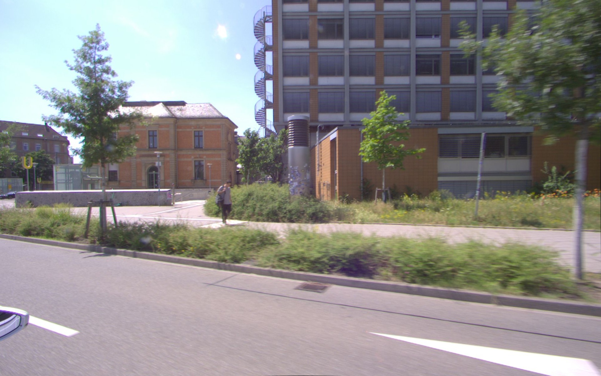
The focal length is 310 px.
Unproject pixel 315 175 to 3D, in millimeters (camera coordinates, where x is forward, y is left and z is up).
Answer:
(29734, -1385, 1713)

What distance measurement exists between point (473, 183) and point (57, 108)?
2098 centimetres

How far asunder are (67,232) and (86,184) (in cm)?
3121

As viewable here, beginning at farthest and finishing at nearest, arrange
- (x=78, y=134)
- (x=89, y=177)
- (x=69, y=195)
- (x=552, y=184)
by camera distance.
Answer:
(x=89, y=177) → (x=69, y=195) → (x=552, y=184) → (x=78, y=134)

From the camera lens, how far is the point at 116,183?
43911mm

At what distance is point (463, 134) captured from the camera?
1946 centimetres

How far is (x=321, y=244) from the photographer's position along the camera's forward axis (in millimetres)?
6092

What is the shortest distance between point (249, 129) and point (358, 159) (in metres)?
7.27

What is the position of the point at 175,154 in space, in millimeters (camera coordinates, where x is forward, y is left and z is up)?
(43143, 17582, 5238)

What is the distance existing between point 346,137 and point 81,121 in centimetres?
1431

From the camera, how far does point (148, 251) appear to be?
7.82 meters

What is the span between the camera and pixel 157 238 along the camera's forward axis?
25.7ft

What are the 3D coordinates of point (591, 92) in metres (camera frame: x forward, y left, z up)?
(4.63, -4.37, 1.47)

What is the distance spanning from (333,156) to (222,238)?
16.4 meters

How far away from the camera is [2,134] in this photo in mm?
15483

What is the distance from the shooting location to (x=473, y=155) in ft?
64.0

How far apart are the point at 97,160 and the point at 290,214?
6752 mm

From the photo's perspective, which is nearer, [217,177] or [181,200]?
[181,200]

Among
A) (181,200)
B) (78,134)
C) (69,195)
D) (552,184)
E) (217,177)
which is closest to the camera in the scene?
(78,134)

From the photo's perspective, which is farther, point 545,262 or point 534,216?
point 534,216

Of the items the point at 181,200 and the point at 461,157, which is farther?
the point at 181,200

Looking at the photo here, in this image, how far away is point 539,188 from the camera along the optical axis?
61.8ft

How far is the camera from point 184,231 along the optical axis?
7.75 meters
